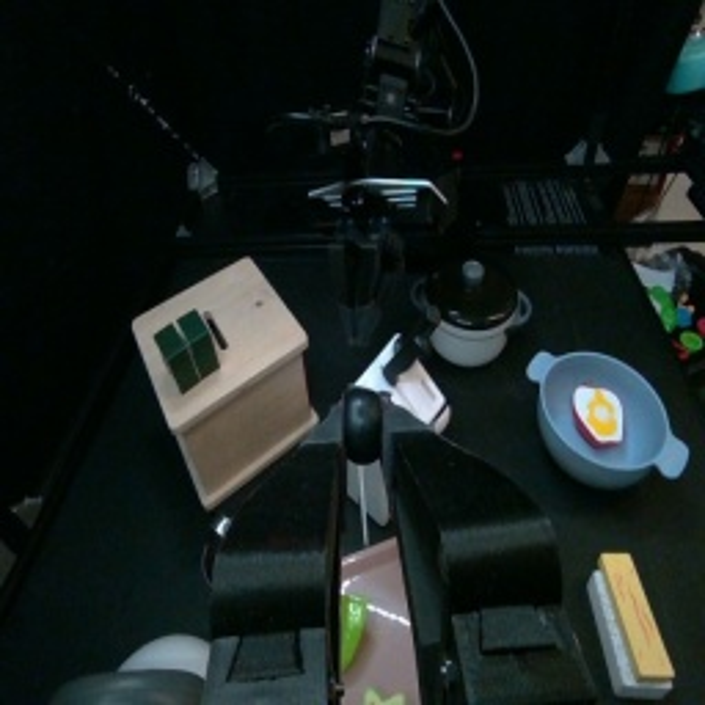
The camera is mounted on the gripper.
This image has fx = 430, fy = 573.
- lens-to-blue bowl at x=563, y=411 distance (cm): 47.0
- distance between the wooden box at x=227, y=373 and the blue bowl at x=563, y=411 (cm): 36.1
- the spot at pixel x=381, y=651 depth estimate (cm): 36.4
